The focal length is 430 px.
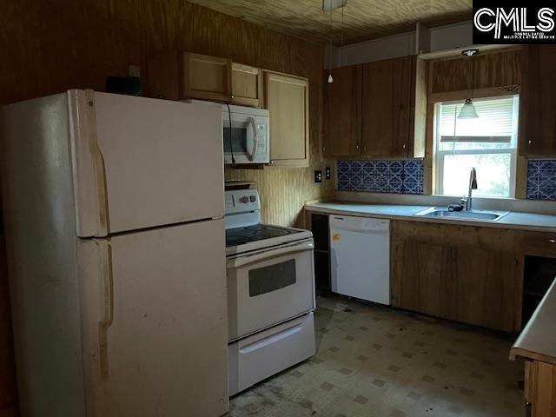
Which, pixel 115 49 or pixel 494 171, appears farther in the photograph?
pixel 494 171

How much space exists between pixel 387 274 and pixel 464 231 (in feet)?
2.36

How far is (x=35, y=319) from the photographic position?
196cm

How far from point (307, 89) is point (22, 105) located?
2258 millimetres

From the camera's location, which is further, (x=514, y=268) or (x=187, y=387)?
(x=514, y=268)

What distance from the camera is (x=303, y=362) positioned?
278cm

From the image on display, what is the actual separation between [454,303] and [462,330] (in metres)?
0.20

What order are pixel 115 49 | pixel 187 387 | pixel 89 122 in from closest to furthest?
1. pixel 89 122
2. pixel 187 387
3. pixel 115 49

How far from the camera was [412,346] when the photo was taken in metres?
2.97

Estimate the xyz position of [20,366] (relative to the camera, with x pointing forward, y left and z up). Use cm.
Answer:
(213, 127, -78)

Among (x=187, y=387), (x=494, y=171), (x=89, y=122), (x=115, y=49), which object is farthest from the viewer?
(x=494, y=171)

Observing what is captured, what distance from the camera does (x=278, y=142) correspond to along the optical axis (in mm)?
3320

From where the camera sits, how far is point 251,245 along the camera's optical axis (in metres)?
2.42

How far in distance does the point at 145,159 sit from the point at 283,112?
5.71 ft

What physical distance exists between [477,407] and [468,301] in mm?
1028

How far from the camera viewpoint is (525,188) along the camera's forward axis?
3346mm

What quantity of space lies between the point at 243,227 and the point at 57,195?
4.87 ft

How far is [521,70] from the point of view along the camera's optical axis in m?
3.07

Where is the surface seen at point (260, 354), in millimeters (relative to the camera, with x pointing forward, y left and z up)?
(2508, 103, -844)

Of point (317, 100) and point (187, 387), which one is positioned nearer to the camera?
point (187, 387)

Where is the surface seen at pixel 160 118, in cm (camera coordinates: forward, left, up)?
(181, 49, 38)

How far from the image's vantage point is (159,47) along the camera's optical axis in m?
2.78

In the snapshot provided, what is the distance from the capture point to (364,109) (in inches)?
151
